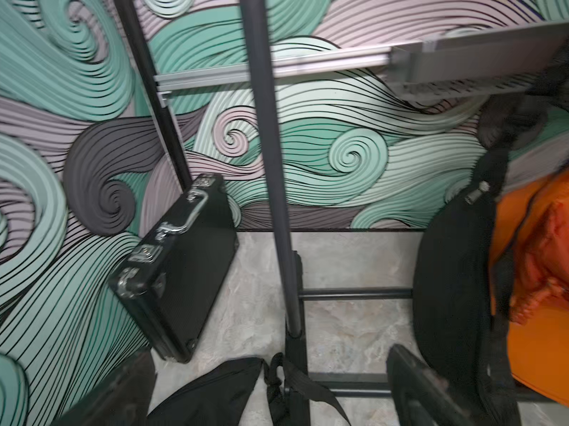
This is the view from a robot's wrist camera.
How far must you still advance to be level with the black strap seen at x=310, y=389 in millimeters? Leave out the unit.
=> 143
how about the black strap seen at x=310, y=389, up or down from the gripper axis in the gripper cam?
=> down
